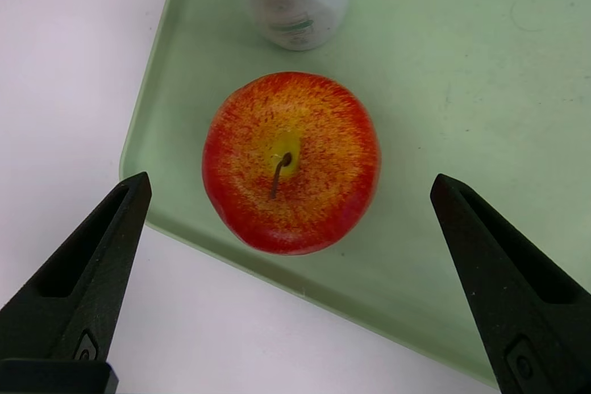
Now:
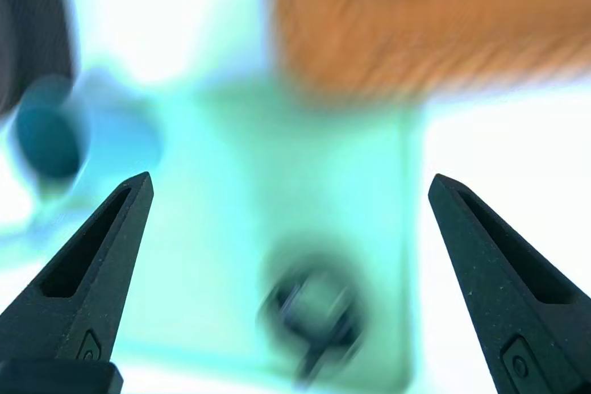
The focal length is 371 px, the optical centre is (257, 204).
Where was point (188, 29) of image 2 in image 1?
out of view
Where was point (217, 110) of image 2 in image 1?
out of view
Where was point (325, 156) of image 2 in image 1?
out of view
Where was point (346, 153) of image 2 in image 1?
out of view
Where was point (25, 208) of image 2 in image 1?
out of view
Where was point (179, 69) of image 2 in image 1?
out of view
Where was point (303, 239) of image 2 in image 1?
out of view
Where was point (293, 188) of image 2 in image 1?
out of view
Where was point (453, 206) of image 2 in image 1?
on the gripper
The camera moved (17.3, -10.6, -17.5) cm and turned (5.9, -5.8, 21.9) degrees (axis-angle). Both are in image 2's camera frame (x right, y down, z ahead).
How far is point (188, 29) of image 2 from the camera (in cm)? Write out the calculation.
Match in image 1: out of view, so can't triangulate
Estimated depth: about 33.0 cm
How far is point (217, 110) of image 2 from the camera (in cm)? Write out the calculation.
Match in image 1: out of view, so can't triangulate
Estimated depth: about 32.9 cm
